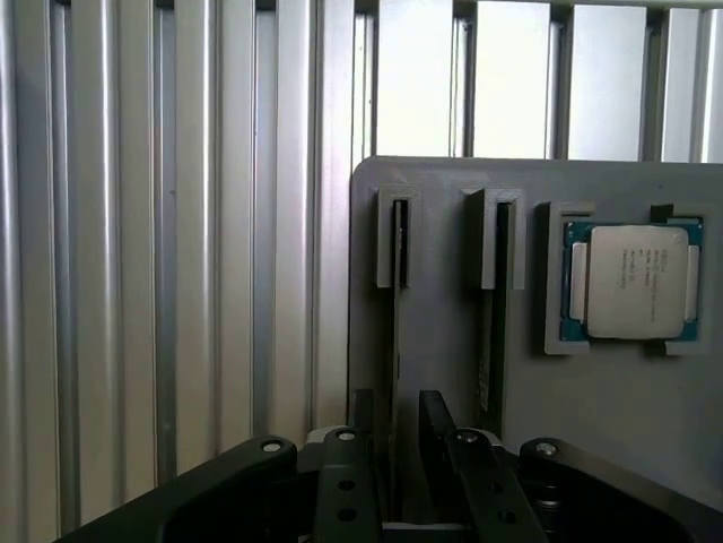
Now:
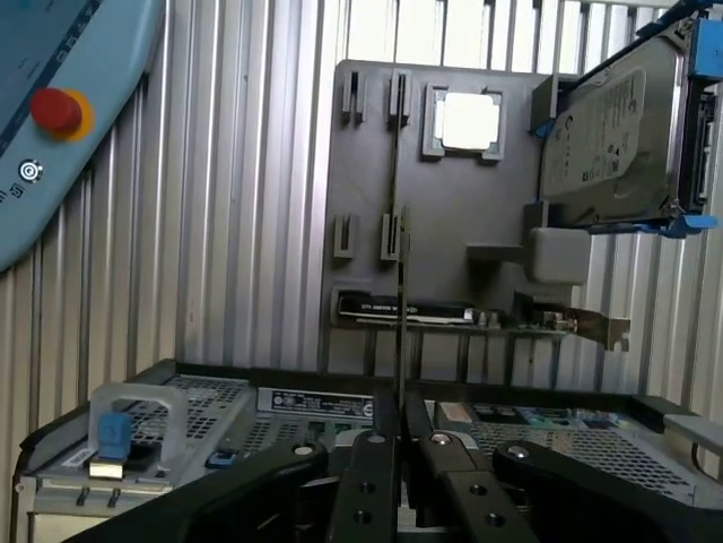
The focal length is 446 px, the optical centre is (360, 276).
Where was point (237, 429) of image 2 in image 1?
out of view
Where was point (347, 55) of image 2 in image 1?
[374, 146]
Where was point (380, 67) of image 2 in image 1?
[443, 170]
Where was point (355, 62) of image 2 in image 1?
[393, 165]
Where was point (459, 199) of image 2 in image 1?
[610, 425]
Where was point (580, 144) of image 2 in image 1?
out of view
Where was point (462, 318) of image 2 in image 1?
out of view
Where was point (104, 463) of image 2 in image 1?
out of view
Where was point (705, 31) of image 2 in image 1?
out of view
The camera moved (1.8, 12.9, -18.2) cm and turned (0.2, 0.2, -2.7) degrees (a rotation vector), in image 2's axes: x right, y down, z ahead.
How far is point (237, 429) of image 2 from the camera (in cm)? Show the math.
Match in image 1: out of view, so can't triangulate
Depth ≈ 29.2 cm
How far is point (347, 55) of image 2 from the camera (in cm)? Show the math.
Match in image 1: (374, 146)
Lens distortion: small
Corrected for the turn = (374, 146) rotated by (-0.2, -0.2, 2.7) degrees = (378, 148)
Shift in y = 148 − 55 = 93 px
Pixels from centre = 148 − 276 = -128 px
Depth = (focal length × move down − pixels from centre × move ahead) / shift = (446 × 12.9 − (-128) × (-18.2)) / 93 = (5753.4 − 2329.6) / 93 = 3423.8 / 93 = 36.8 cm
